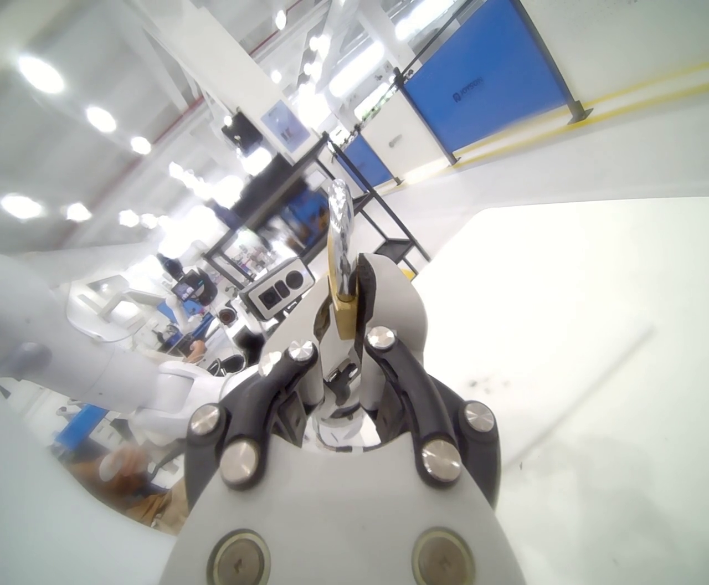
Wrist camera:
[INFO] depth to the spot at x=510, y=99: 2.16 metres
[INFO] viewer distance to the spot at x=495, y=80: 2.12 metres
[INFO] the spot at x=60, y=234–the spot at x=510, y=99 distance: 5.86 metres
[INFO] more remote of the spot at x=60, y=234 and the spot at x=151, y=249: the spot at x=151, y=249
[INFO] the spot at x=383, y=127 z distance from camera: 3.62 metres
